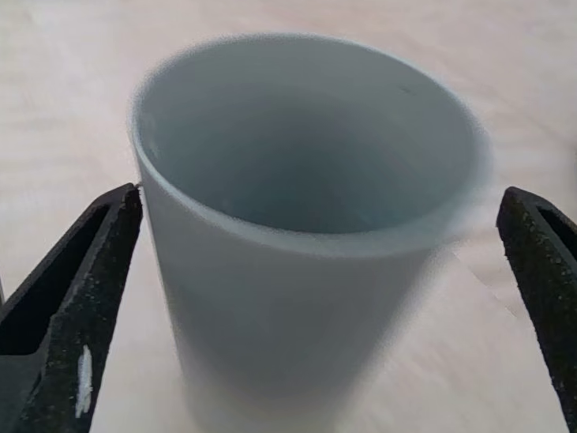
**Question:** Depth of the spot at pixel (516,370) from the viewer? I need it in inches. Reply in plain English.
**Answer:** The spot at pixel (516,370) sits about 7.8 in away.

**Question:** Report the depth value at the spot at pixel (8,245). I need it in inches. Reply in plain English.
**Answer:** It's 8.3 in away.

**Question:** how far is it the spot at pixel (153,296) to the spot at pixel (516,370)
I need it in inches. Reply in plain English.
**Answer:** It's about 5.6 in.

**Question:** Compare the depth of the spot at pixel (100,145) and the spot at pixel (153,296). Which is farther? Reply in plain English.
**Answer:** The spot at pixel (100,145) is further away.

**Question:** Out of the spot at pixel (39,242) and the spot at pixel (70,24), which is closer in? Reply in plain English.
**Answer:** The closer one is the spot at pixel (39,242).

